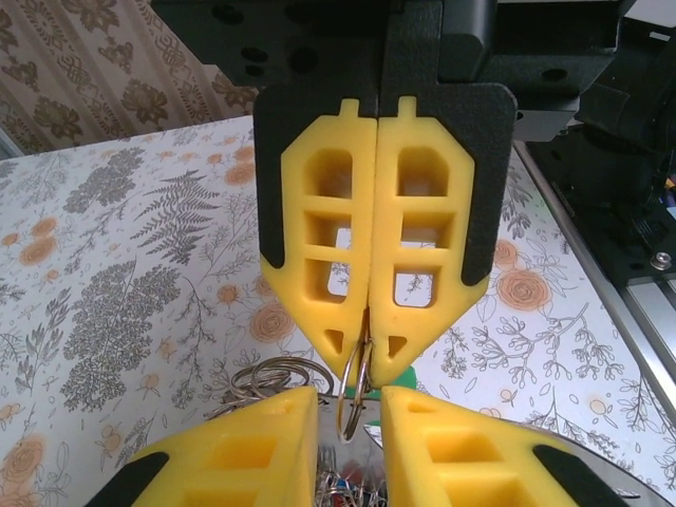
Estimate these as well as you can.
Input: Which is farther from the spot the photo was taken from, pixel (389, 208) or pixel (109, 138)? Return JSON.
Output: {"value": "pixel (109, 138)"}
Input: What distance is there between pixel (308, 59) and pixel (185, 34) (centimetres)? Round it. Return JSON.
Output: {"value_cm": 3}
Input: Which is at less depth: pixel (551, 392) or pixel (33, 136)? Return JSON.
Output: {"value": "pixel (551, 392)"}
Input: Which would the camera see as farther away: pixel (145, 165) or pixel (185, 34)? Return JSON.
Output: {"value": "pixel (145, 165)"}
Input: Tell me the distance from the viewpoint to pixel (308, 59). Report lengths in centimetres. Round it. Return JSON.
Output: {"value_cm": 9}
